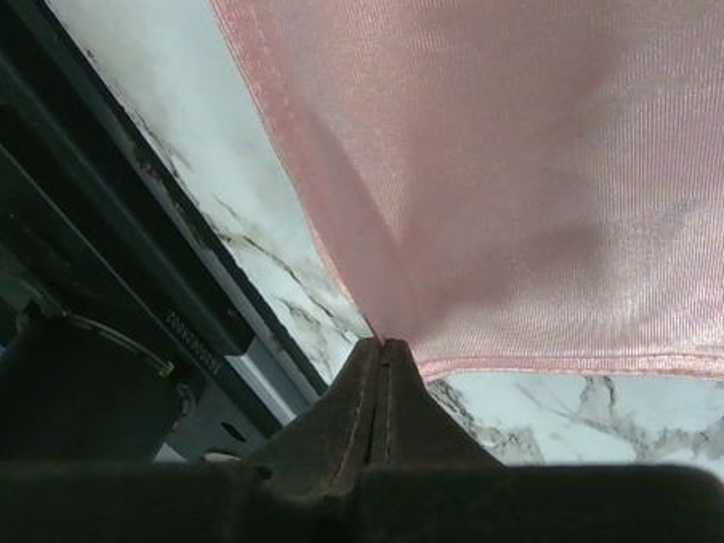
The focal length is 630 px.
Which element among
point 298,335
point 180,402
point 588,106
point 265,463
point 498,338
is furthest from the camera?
point 180,402

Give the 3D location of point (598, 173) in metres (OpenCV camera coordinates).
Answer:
(0.045, -0.018, 0.116)

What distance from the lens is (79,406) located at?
7.86 inches

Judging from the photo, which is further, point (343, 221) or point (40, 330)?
point (40, 330)

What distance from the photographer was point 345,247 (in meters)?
0.154

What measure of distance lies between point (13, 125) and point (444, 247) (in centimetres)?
11.8

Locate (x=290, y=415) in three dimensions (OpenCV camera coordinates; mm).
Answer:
(-29, 60, 264)

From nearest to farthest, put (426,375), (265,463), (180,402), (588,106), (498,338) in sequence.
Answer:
1. (265,463)
2. (588,106)
3. (498,338)
4. (426,375)
5. (180,402)

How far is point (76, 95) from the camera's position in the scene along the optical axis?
6.53 inches

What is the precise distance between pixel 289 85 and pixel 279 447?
0.074m

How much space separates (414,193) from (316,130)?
0.081 feet

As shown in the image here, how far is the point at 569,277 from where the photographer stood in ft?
0.451

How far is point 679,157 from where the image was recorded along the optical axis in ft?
0.354

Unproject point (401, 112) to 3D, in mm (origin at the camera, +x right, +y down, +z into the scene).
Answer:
(8, -31, 123)

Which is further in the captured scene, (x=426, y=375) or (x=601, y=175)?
(x=426, y=375)

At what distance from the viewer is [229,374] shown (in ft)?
0.808

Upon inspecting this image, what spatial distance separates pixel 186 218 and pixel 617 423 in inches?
5.69

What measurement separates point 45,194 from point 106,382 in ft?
0.203

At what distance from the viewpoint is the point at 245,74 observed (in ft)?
0.416

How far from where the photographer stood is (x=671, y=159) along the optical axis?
0.355 feet

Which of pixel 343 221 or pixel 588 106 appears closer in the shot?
pixel 588 106

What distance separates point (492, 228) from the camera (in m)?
0.137
